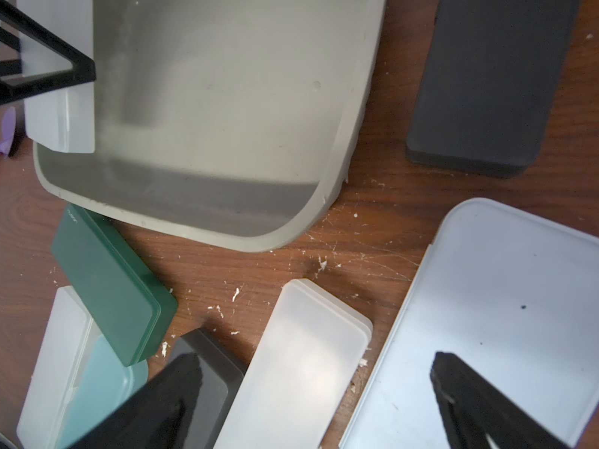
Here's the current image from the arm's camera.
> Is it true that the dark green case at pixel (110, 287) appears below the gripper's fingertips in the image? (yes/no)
no
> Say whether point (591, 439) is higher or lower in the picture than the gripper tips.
lower
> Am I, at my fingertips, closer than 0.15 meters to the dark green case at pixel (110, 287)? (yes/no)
no
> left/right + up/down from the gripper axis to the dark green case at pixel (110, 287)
left: 0.202 meters; down: 0.083 meters
